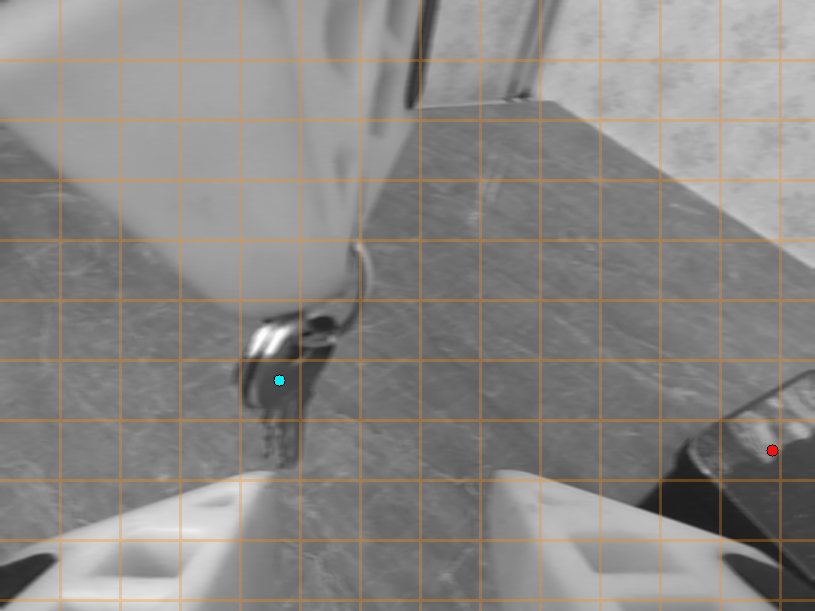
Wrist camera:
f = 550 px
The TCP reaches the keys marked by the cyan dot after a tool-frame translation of one centimetre to the left, three centimetres up and one centimetre back.
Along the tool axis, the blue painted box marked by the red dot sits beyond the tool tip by twelve centimetres.
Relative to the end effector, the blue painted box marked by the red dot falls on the right.
